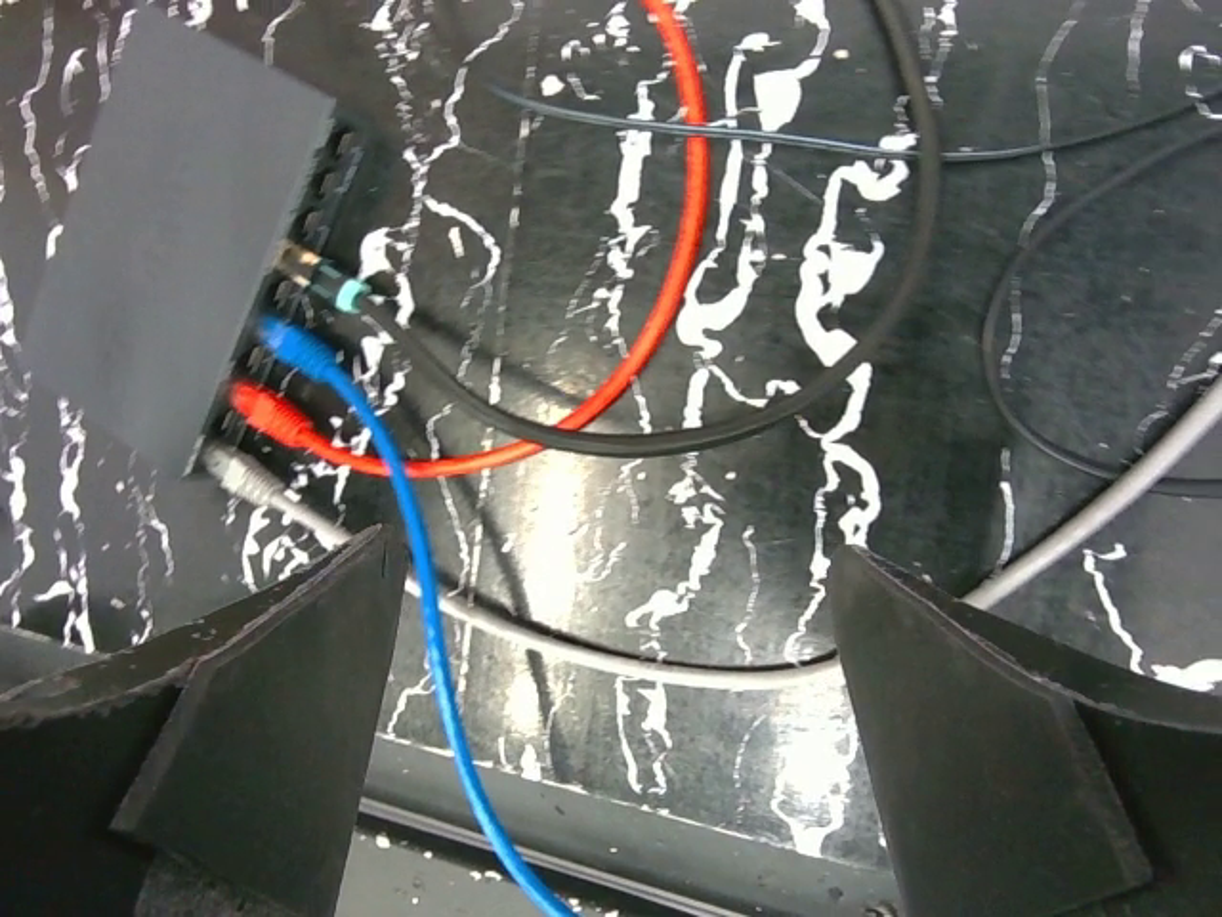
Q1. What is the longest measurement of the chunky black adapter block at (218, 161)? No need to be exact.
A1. 16 cm

